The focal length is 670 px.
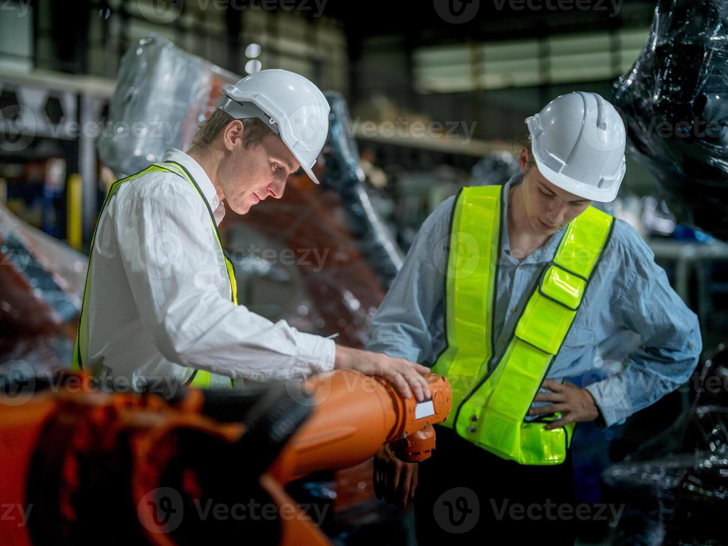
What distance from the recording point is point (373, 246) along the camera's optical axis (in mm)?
3944

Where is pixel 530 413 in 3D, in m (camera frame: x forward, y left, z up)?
(1.97, -0.48, -0.41)

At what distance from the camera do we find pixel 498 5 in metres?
16.7

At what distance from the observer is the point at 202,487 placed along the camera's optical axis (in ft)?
3.73

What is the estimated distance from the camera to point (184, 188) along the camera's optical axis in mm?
1464

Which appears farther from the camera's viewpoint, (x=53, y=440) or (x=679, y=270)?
(x=679, y=270)

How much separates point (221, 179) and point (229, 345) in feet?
1.69

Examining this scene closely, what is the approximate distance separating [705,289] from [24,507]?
6.14 metres

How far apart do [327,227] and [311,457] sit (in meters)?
2.71

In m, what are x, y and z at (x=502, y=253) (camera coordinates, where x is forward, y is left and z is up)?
(1.97, -0.40, 0.06)

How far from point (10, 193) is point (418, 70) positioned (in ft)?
45.9

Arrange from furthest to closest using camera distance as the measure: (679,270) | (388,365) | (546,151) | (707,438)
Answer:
(679,270) > (707,438) > (546,151) > (388,365)

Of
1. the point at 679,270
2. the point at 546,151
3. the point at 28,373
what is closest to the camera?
the point at 546,151

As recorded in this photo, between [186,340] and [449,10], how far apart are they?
1768 cm

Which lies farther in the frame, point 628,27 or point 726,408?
point 628,27

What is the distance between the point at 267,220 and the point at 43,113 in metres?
2.93

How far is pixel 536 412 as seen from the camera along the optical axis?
197 centimetres

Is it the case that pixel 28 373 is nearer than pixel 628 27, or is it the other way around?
pixel 28 373

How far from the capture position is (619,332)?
2194 millimetres

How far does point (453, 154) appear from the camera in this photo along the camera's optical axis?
13.0 metres

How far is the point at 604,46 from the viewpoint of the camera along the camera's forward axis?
18.3 meters

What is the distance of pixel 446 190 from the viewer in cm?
1158

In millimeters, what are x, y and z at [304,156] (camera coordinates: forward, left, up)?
(1665, 148, 290)
